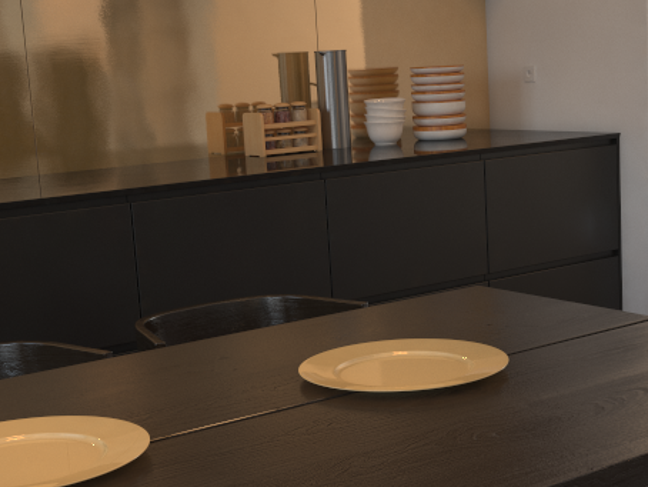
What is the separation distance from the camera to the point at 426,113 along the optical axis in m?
4.57

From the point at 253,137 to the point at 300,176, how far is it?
578mm

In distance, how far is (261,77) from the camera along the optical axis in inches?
175

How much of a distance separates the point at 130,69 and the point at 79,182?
0.62m

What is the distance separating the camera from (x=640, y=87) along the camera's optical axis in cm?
436

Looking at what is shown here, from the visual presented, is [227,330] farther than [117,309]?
No

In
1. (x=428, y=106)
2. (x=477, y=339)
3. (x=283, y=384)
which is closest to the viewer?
(x=283, y=384)

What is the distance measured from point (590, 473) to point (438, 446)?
232 mm

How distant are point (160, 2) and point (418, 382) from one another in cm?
248

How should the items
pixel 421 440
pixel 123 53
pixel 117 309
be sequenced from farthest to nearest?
1. pixel 123 53
2. pixel 117 309
3. pixel 421 440

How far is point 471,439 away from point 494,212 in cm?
249

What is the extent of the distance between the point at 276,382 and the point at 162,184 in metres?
1.46

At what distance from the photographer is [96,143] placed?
163 inches

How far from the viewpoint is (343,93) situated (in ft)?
14.5

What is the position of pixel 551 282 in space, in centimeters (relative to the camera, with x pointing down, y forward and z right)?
(13, 435, 79)

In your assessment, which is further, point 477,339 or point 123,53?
point 123,53

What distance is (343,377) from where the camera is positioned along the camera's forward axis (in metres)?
2.12

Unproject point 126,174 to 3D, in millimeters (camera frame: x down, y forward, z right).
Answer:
(-204, 3856, -591)

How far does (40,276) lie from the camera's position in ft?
10.9

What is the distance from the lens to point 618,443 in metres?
1.67

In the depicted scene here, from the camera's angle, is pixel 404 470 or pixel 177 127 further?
pixel 177 127

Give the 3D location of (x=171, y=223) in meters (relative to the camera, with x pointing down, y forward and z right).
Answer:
(-0.05, 3.52, -0.42)

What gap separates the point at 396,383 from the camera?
2058mm
